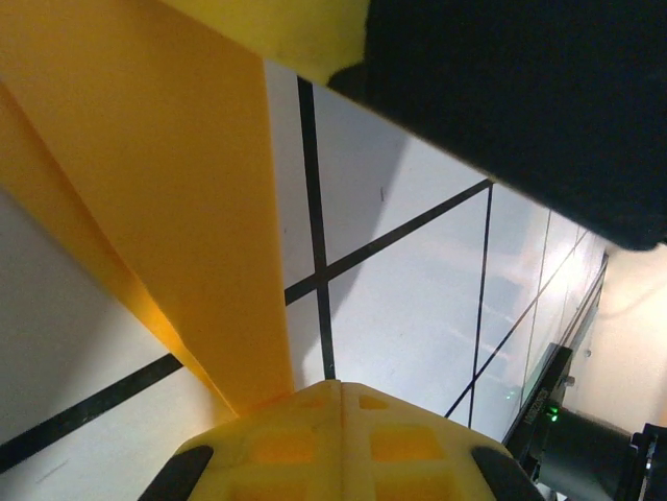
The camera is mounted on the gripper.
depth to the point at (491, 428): 255 millimeters
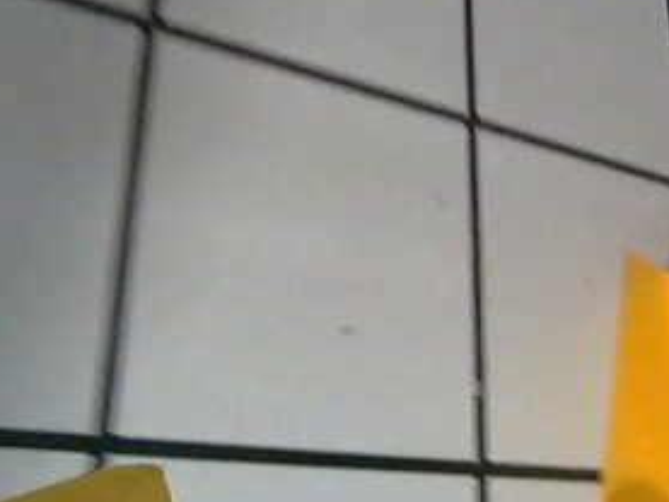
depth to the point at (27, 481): 196 millimeters
